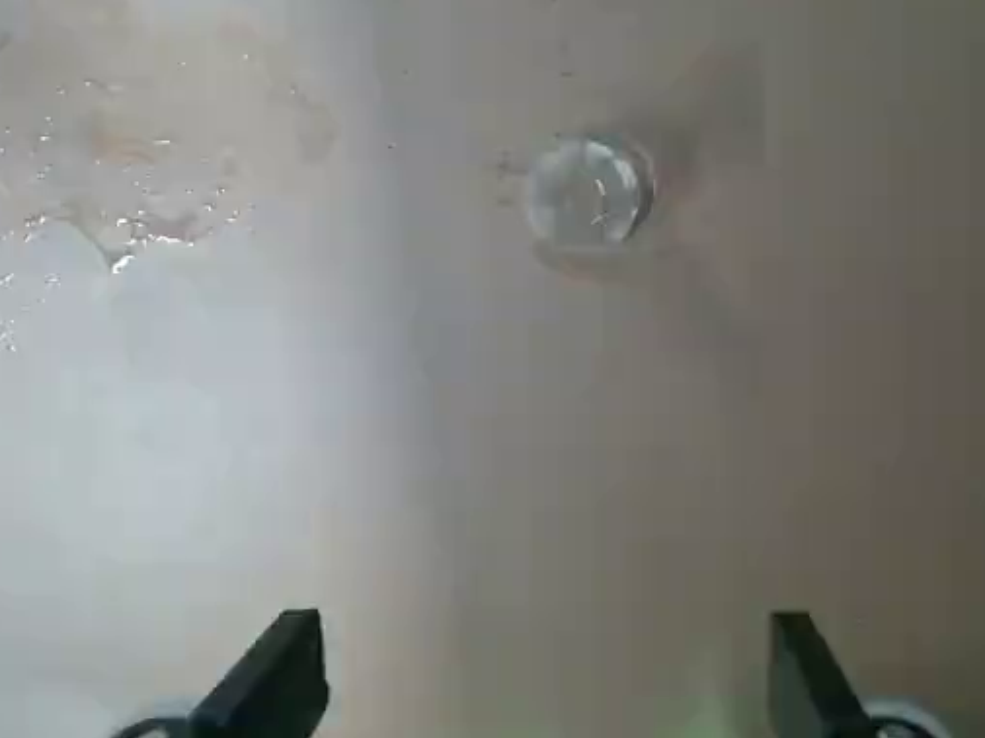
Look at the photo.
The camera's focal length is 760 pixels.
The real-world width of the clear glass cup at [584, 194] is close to 9 cm.
